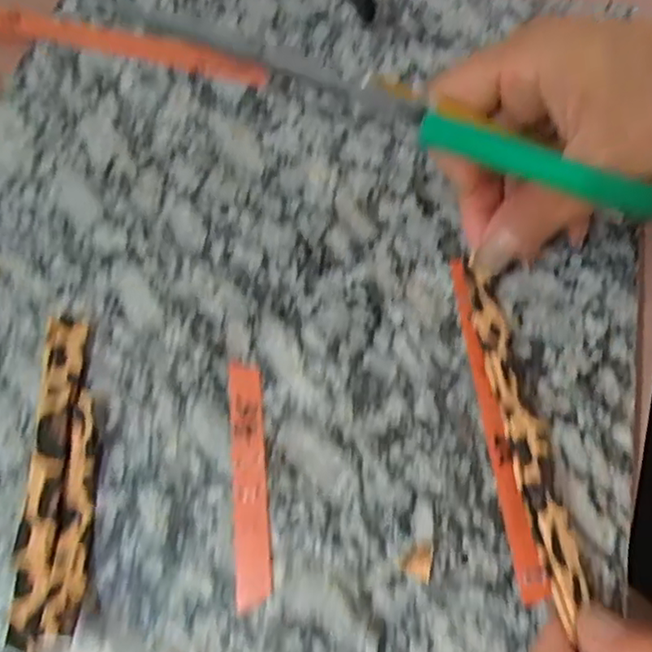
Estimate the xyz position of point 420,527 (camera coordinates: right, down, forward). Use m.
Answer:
(0.033, 0.069, 0.216)

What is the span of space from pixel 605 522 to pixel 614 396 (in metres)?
0.047

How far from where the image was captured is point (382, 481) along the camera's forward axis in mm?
224

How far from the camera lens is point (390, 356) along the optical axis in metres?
0.246

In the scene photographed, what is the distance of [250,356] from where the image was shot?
24.8 centimetres

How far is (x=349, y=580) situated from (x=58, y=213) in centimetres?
19.6

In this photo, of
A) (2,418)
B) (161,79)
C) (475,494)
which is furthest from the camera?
(161,79)

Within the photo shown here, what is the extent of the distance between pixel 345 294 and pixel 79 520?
126 millimetres

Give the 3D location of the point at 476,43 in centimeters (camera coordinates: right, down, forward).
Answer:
(7.6, -14.2, 31.7)

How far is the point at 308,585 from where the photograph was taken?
210 mm

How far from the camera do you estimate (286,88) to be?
1.013 feet

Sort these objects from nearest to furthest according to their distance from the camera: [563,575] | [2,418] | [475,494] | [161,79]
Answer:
[563,575] → [475,494] → [2,418] → [161,79]

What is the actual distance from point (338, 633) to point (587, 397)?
0.400ft

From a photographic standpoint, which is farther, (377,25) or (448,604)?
(377,25)

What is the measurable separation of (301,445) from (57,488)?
85mm

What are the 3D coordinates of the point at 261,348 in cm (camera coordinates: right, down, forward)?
(-2.5, 0.9, 25.0)

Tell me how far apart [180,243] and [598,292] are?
17.5cm

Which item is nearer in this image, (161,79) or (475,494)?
(475,494)

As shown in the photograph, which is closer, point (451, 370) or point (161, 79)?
point (451, 370)

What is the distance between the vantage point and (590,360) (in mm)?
238

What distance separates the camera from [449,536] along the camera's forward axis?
21.4 centimetres

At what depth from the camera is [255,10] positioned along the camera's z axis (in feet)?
1.109

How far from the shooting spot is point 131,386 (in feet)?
0.810
